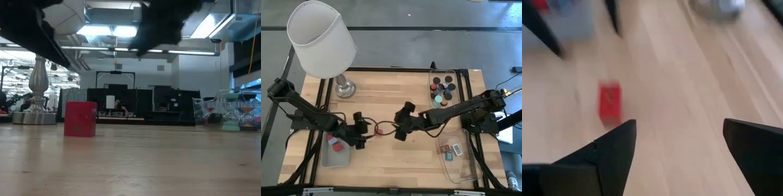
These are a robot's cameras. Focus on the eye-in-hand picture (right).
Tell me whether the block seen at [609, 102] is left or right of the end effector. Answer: Left!
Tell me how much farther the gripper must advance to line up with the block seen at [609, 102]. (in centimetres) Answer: The block seen at [609, 102]: 10.2 cm.
